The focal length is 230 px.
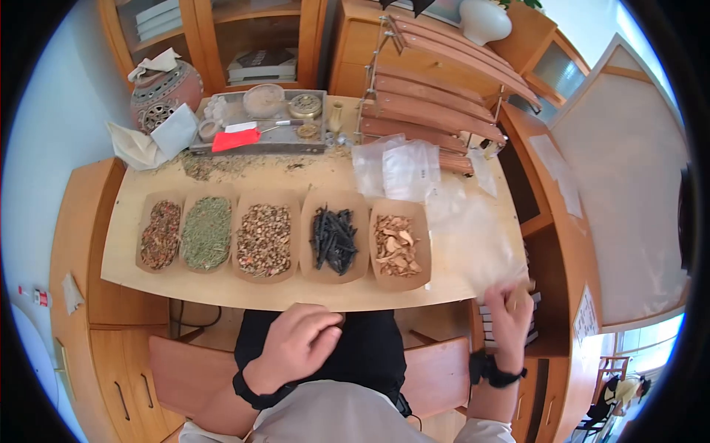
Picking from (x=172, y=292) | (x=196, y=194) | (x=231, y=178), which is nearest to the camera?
(x=172, y=292)

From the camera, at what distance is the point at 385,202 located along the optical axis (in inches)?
17.04

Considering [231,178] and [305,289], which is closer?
[305,289]

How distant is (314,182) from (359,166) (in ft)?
0.315

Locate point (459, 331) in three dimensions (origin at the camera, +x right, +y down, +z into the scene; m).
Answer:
(0.632, 0.644, 1.083)

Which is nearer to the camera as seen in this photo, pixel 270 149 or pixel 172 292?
pixel 172 292

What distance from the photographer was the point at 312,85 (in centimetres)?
70.3

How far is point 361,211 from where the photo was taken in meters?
0.429

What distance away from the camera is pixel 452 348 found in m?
0.629

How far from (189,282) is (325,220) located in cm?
28.1

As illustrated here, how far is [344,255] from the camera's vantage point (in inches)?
15.99

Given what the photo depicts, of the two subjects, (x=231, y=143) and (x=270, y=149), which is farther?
(x=270, y=149)

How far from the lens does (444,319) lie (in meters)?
1.181

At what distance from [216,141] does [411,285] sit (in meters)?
0.470

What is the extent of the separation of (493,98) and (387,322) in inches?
27.69

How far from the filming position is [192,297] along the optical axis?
322mm

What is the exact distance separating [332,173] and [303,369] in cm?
37.0

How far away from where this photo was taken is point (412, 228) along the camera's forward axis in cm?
44.2

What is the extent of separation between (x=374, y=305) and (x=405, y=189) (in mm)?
231

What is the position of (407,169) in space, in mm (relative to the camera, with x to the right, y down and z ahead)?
(119, -102, 448)

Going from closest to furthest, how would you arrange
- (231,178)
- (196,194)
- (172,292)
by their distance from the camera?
(172,292), (196,194), (231,178)

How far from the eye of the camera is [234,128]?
0.439 meters

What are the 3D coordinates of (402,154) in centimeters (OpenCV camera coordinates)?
(10.9, -13.1, 43.9)
